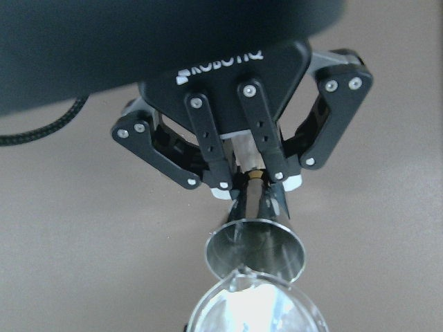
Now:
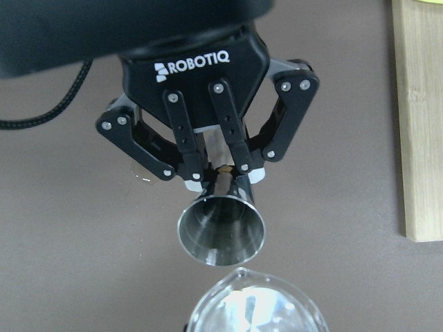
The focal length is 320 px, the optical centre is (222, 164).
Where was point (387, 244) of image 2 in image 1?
[436, 245]
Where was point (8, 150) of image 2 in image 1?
[28, 147]
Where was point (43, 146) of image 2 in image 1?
[63, 143]
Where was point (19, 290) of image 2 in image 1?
[47, 287]
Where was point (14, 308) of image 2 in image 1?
[44, 305]
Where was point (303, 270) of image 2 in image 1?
[341, 271]
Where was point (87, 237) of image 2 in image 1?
[112, 236]
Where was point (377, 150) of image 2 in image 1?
[428, 141]
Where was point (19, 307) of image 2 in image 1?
[48, 304]
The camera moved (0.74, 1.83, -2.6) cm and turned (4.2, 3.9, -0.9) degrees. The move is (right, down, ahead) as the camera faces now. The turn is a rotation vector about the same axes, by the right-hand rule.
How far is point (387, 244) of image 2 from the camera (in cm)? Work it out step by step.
In image 1: (436, 245)
Lens distortion: small
Without the rotation = (436, 245) rotated by (-4.2, -3.9, 0.9) degrees = (408, 270)
Shift in y = 270 - 244 = 26 px
Pixels from centre = 270 - 164 = 106 px
Depth = (focal length * move down - pixels from centre * move ahead) / shift = (320 * 1.83 - 106 * (-2.6)) / 26 = (585.6 - (-275.6)) / 26 = 861.2 / 26 = 33.1 cm
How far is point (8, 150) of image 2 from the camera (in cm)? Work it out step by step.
In image 1: (28, 147)
Lens distortion: small
Without the rotation = (28, 147) rotated by (-4.2, -3.9, 0.9) degrees = (-3, 167)
Shift in y = 167 - 150 = 17 px
Pixels from centre = 167 - 164 = 3 px
Depth = (focal length * move down - pixels from centre * move ahead) / shift = (320 * 1.83 - 3 * (-2.6)) / 17 = (585.6 - (-7.8)) / 17 = 593.4 / 17 = 34.9 cm
